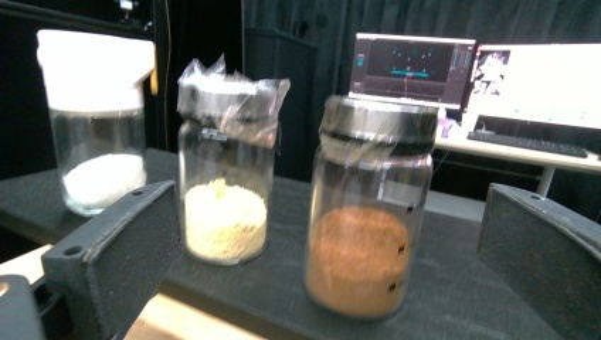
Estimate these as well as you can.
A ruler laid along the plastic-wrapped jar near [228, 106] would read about 11.0 cm.
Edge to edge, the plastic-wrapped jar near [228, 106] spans 5.5 cm.
